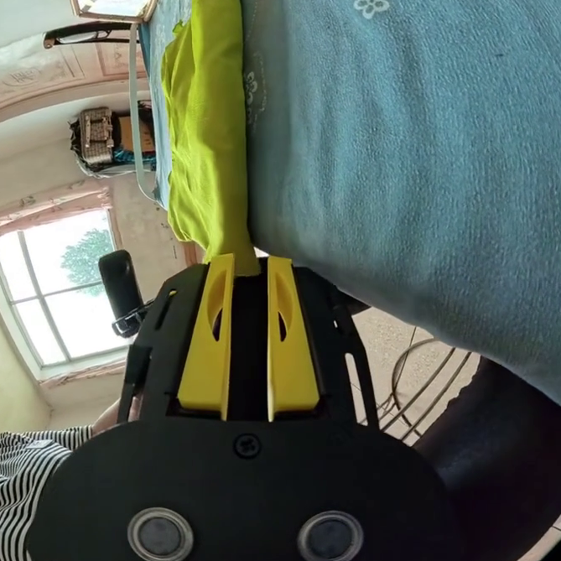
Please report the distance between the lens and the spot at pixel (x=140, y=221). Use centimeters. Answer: about 308.2 centimeters
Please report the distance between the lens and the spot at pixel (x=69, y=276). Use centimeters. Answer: about 285.5 centimeters
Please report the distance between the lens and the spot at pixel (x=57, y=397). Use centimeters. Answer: about 296.1 centimeters
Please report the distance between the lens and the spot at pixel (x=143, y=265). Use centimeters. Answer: about 336.9 centimeters
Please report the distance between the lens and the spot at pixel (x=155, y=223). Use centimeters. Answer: about 323.1 centimeters
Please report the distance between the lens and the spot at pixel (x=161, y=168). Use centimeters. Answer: about 83.6 centimeters
